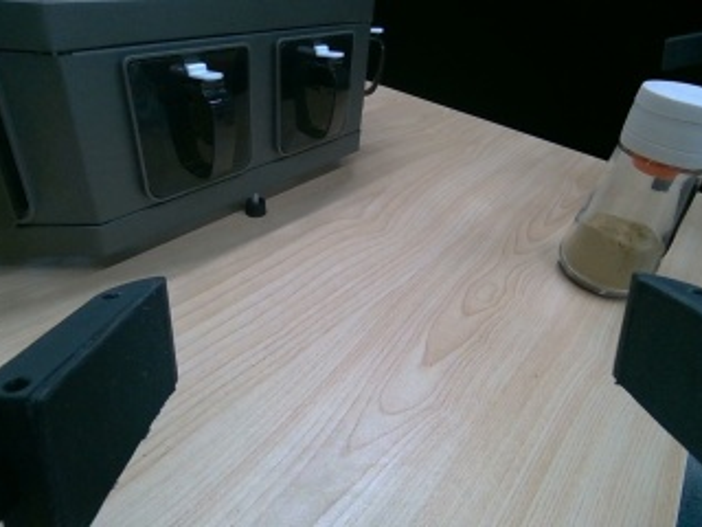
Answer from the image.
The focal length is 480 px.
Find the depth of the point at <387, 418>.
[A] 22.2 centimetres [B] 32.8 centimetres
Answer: A
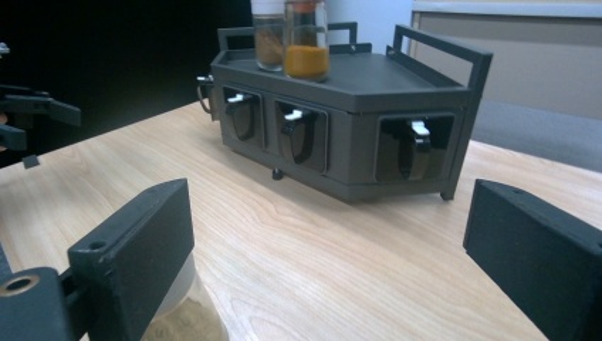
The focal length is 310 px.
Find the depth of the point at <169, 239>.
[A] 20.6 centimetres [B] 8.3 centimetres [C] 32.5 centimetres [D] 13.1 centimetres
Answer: B
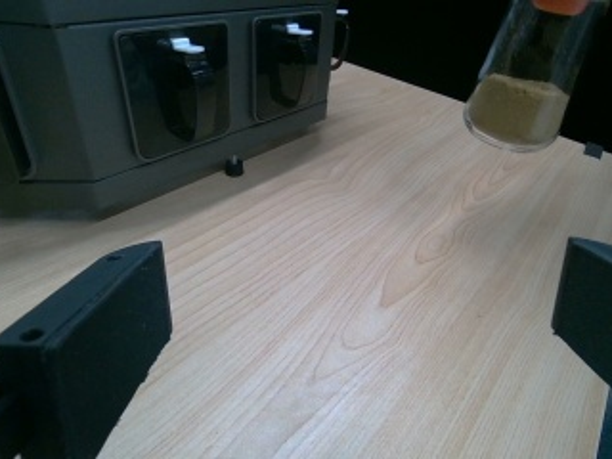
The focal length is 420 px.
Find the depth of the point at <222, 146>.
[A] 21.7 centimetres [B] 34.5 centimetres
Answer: B
